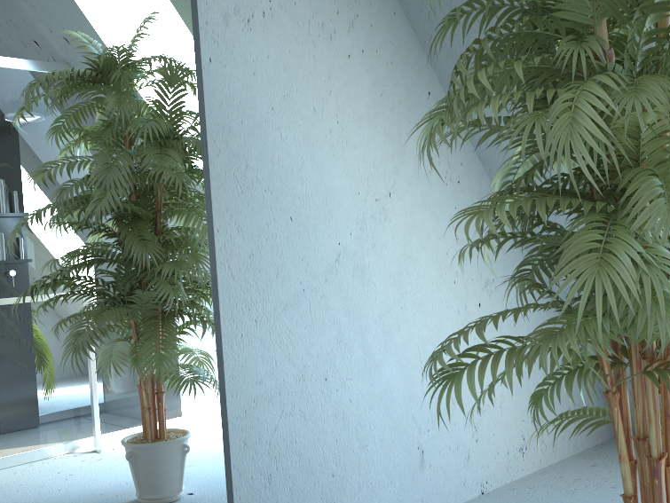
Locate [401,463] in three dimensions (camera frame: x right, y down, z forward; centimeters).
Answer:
(23, 73, 271)

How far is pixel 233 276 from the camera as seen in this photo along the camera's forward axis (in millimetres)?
2275

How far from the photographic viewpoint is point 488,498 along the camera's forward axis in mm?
2960

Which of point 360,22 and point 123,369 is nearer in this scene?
point 123,369

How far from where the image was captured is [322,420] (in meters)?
2.48

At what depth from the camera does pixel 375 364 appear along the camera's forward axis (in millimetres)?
2651

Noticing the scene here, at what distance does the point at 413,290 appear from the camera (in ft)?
9.18

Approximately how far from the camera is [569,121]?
4.33 ft

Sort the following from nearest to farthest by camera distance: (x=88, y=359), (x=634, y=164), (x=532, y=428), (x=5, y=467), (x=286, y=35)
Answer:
(x=634, y=164), (x=5, y=467), (x=88, y=359), (x=286, y=35), (x=532, y=428)

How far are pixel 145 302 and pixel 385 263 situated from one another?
922 mm

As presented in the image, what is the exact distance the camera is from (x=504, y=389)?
124 inches

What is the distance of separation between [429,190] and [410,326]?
0.51 metres

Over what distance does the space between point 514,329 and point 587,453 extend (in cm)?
74

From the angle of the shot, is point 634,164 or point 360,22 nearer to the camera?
point 634,164

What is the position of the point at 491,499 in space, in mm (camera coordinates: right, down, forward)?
(584, 929, 2937)

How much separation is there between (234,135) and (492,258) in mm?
1295

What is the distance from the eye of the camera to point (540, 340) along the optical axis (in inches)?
57.8

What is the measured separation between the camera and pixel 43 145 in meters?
1.93

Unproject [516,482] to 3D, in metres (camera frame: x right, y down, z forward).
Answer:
(0.72, 0.92, 3.13)

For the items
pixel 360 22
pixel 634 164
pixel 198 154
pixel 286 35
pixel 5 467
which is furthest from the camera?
pixel 360 22

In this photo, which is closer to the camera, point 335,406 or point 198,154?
point 198,154

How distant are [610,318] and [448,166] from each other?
153 cm

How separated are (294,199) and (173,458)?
0.85 metres
